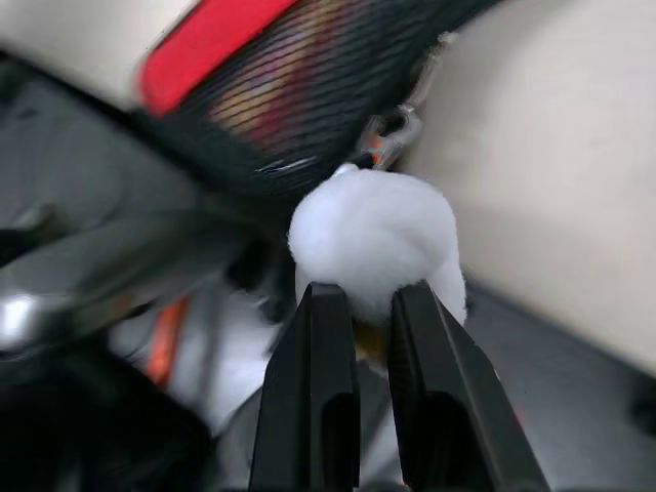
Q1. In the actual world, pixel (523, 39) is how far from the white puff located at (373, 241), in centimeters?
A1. About 12.8 centimeters.

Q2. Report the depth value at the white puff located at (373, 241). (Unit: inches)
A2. Around 3.3 inches.

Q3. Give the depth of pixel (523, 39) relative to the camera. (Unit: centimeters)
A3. 15.7 centimeters, roughly.

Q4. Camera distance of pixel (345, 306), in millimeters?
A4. Close to 78 millimeters.

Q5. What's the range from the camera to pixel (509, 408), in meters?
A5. Somewhere near 0.060 meters.

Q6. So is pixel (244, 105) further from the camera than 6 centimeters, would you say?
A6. Yes

